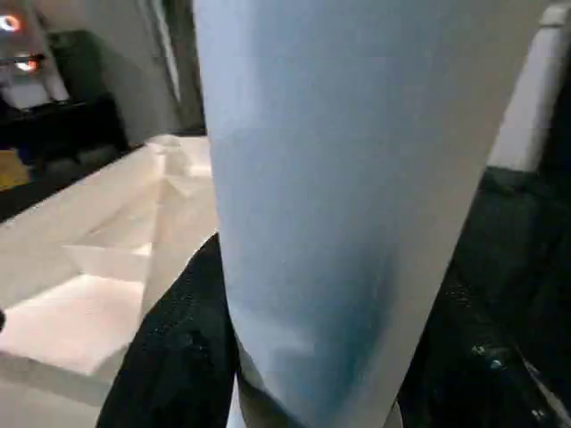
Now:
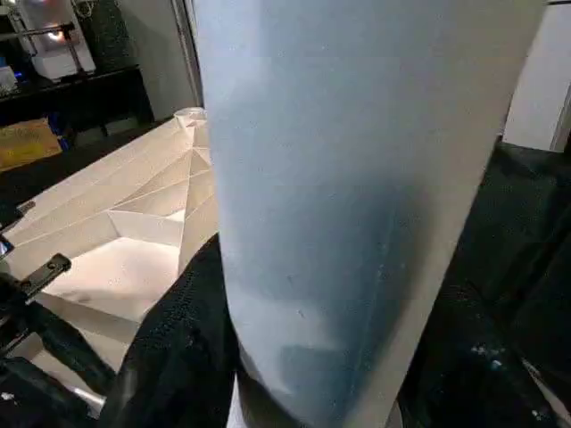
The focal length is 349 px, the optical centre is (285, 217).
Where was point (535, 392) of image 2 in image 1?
on the gripper
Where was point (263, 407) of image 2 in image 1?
on the gripper
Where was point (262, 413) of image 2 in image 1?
on the gripper
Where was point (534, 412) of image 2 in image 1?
on the gripper
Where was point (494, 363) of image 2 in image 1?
on the gripper
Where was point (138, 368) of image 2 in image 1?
on the gripper
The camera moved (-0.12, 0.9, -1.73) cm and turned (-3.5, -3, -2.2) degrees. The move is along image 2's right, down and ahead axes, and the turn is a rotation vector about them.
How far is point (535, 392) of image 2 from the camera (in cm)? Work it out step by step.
Same point in image 1: it moves with the camera, so can't triangulate
Estimated depth: about 5.4 cm
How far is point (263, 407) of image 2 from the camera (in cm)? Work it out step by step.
Same point in image 1: it moves with the camera, so can't triangulate
Estimated depth: about 7.8 cm
